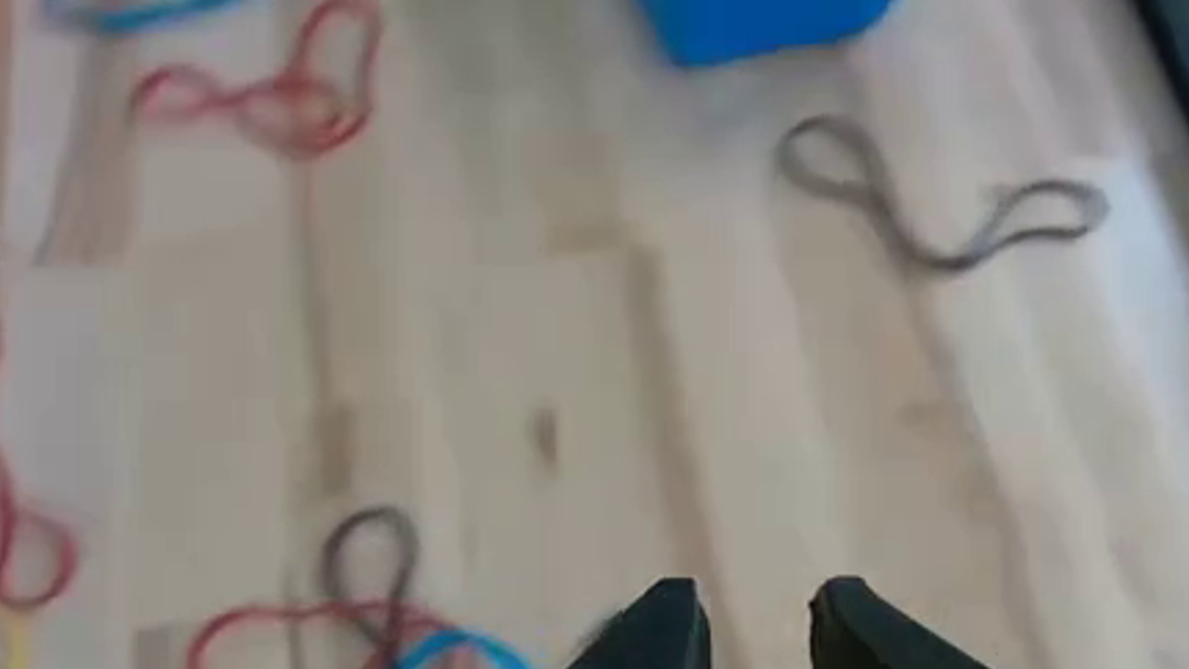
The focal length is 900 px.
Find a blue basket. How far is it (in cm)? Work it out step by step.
Location: (717, 34)
Opposite edges: (653, 22), (872, 22)
Size in the image = 872 - 653 = 219 px
True size ≈ 8.9 cm
Depth = focal length * true size / size in the image = 900 * 8.9 / 219 = 36.6 cm
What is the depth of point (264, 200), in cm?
31.6
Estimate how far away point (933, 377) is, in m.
0.318
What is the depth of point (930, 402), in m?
0.315
